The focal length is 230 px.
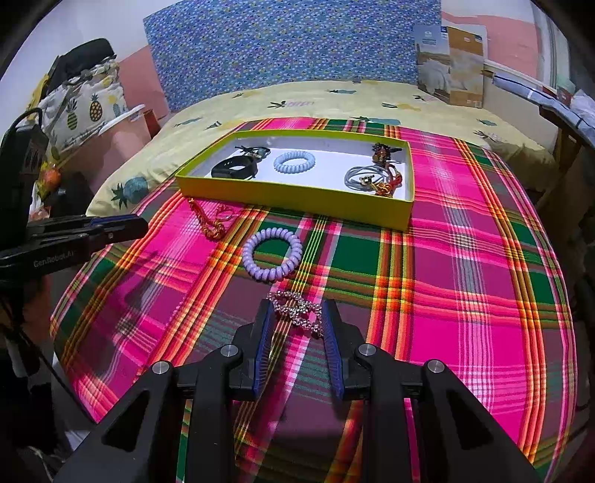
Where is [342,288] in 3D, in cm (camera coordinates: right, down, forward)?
(3.4, 2.9, 16.6)

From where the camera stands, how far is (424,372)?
64 mm

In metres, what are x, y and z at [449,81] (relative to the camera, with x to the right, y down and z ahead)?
(0.869, -0.954, 0.802)

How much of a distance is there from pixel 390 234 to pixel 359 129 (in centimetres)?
27.7

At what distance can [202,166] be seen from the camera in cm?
30.4

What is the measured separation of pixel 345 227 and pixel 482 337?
155 millimetres

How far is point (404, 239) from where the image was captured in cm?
18.9

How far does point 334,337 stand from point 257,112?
955 millimetres

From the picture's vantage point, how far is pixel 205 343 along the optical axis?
0.475ft

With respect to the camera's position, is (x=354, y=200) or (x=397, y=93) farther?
(x=397, y=93)

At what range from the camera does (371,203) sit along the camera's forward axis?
0.186 meters

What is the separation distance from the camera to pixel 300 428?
10.2 cm

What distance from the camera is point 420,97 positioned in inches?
37.11

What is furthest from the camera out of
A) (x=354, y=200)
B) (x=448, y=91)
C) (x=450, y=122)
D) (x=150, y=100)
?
(x=150, y=100)

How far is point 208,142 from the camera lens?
61.5 cm

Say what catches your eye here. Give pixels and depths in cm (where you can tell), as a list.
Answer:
- lilac coil hair tie (272,259)
- sparkly brooch (298,310): 15.5 cm
- plaid cloth (465,297): 14.3 cm

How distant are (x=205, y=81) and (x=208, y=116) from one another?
20.29 inches

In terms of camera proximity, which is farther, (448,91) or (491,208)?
(448,91)
